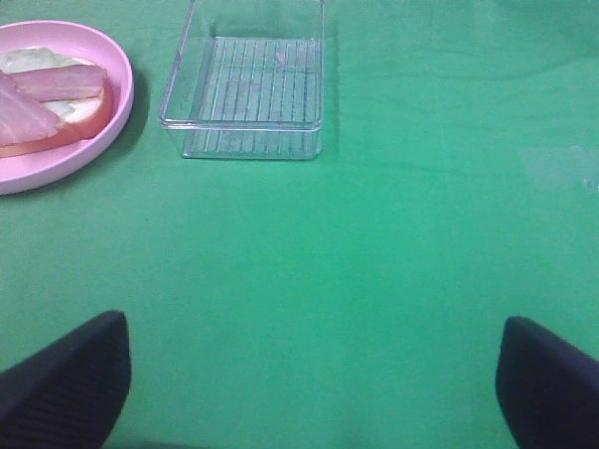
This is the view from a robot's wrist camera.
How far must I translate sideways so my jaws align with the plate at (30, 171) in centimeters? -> Looks like 21.3 cm to the left.
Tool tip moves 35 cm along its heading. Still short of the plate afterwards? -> No
